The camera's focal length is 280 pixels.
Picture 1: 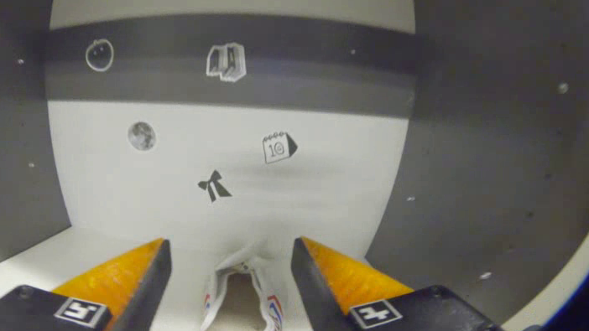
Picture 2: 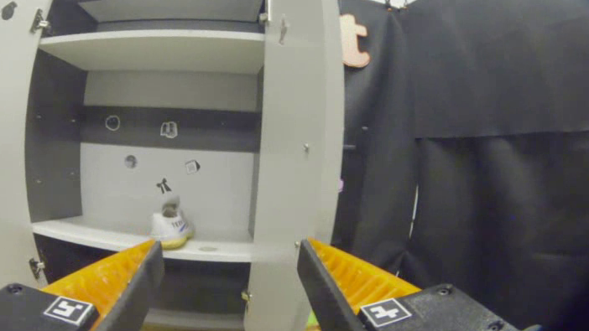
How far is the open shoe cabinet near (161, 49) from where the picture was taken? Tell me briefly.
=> Close to 18.0 inches.
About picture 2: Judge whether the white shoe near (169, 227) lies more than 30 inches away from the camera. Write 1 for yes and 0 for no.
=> 0
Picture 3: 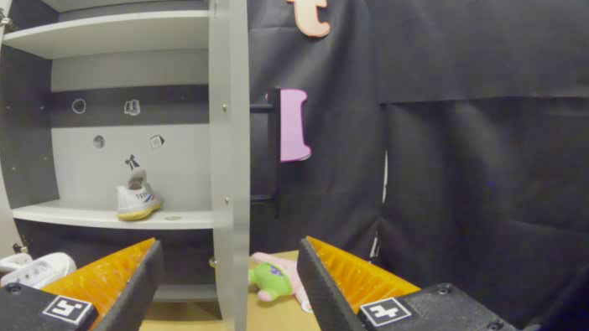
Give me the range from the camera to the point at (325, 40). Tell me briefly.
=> Somewhere near 39.7 inches.
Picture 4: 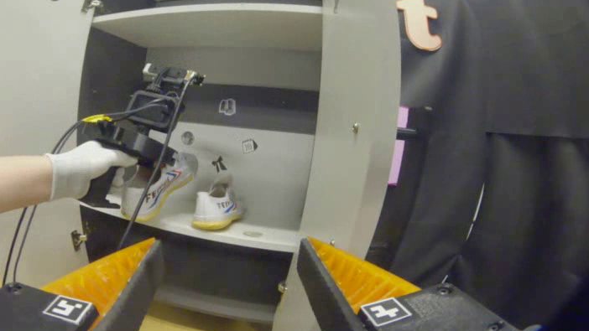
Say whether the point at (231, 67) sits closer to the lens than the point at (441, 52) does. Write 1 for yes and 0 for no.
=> 1
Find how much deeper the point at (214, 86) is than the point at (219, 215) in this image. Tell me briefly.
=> 7.2 inches more distance.
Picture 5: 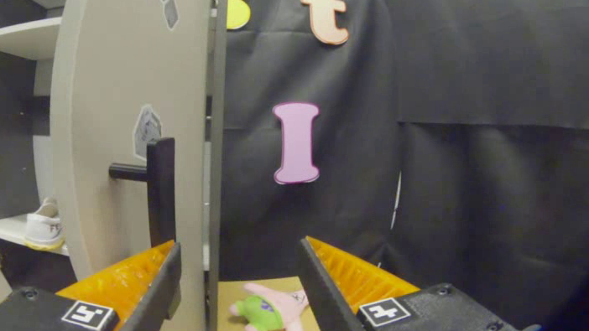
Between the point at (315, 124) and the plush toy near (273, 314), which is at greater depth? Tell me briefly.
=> The point at (315, 124), by depth.
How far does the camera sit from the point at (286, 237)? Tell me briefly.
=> 39.9 inches, roughly.
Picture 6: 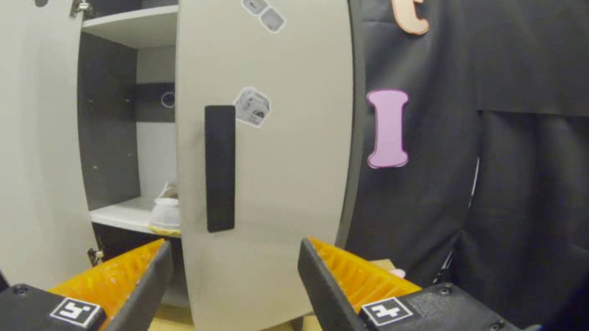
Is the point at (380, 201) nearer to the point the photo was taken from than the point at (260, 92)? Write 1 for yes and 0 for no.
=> 0
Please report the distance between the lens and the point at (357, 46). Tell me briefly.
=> Approximately 14.3 inches.
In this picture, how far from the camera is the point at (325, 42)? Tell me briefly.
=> I'd estimate 13.3 inches.
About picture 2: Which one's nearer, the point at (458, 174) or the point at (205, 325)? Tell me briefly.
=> the point at (205, 325)
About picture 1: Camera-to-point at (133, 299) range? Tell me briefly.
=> Approximately 3.1 inches.
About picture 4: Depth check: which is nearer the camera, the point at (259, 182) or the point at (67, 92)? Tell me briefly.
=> That would be the point at (67, 92).
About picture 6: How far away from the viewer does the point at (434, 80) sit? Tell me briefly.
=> 35.5 inches.
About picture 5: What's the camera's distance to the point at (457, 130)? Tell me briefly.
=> It's 30.1 inches away.
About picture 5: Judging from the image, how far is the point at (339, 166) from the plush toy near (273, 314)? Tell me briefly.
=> Estimated: 24.5 inches.
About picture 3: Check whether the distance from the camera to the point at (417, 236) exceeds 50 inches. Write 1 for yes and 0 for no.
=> 0
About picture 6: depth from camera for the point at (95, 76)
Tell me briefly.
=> About 16.3 inches.
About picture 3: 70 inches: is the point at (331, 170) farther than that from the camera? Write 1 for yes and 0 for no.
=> 0
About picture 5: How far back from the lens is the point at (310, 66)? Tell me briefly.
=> I'd estimate 36.0 inches.
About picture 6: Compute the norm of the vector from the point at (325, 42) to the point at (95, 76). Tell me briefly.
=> Best guess: 18.1 inches.
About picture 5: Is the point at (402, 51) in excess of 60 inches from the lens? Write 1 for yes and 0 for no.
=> 0
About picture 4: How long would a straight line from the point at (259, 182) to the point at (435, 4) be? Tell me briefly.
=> Approximately 41.5 inches.
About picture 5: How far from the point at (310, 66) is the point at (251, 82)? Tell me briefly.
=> ~9.0 inches
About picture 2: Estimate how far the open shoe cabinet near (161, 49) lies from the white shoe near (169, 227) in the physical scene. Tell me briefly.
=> Roughly 16.2 inches in a straight line.
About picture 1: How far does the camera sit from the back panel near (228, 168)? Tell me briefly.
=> Roughly 12.8 inches.
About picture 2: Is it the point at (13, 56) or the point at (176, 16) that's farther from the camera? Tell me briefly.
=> The point at (176, 16) is further away.
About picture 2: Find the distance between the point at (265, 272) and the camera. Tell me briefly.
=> It's roughly 14.1 inches from the lens.
